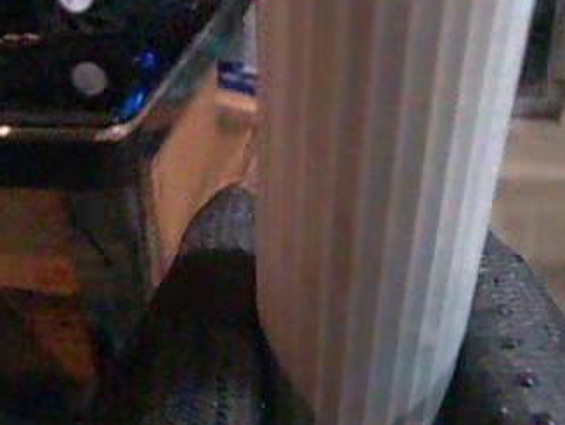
What's the z-distance of the spot at (285, 285) from the camera (metres)? About 0.064 meters.
checking depth order, the spot at (193, 77) or the spot at (350, 2) nearer the camera? The spot at (350, 2).
Quick one: depth of the spot at (182, 191) (metres)? About 0.918 meters.
depth from camera for the spot at (106, 198)
I need it in metres. About 0.715 meters.
